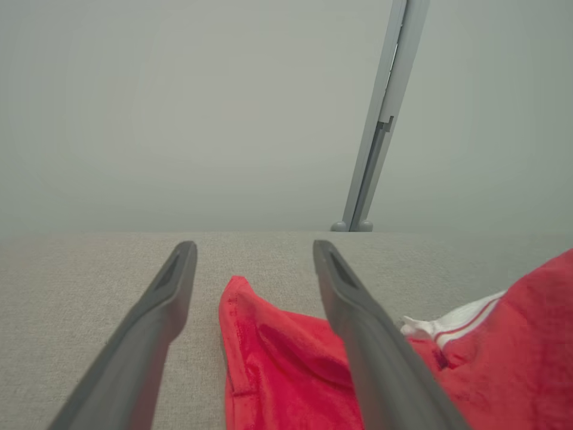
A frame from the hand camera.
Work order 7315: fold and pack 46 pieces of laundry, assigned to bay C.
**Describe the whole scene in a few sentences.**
Two dark grey gripper fingers reach over a greyish-beige surface with crumpled red fabric on it. On the right there is more red fabric, along with a white piece that has a red stripe. Behind the surface is a plain pale grey background with a slanted metal post.

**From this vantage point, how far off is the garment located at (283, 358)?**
About 8.4 inches.

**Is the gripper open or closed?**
The gripper is open, with a clear gap between its two fingers.

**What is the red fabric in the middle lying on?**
The red fabric is lying on a flat, greyish-beige surface.

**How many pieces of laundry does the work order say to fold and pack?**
The work order says to fold and pack 46 pieces of laundry.

